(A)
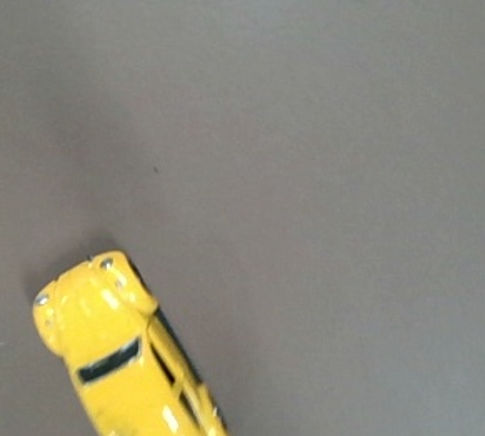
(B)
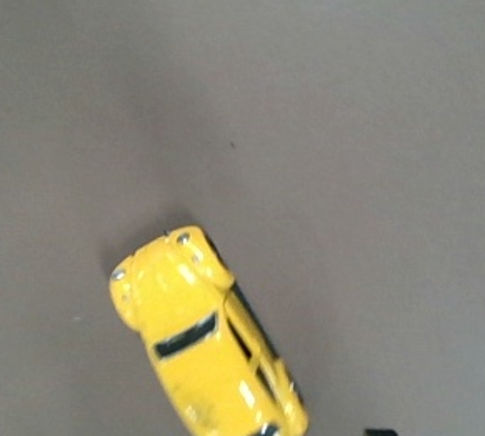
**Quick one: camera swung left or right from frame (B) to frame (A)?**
right

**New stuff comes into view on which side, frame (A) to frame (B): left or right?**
left

